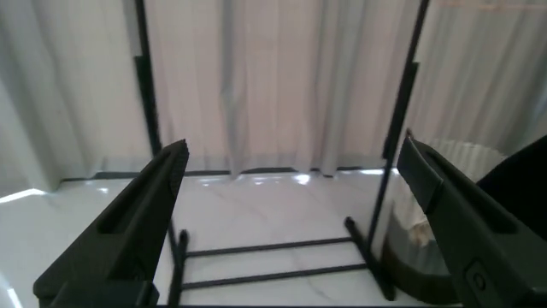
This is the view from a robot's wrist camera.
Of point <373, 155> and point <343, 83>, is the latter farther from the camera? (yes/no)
No
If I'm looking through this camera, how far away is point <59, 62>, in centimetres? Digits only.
123
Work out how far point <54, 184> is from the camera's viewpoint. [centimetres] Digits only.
140
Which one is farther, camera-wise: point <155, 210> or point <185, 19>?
point <185, 19>
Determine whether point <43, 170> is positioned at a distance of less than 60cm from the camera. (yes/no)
No
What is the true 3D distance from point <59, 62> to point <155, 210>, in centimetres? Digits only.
146
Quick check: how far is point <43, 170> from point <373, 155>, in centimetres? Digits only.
177
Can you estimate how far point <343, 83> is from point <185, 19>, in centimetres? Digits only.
81
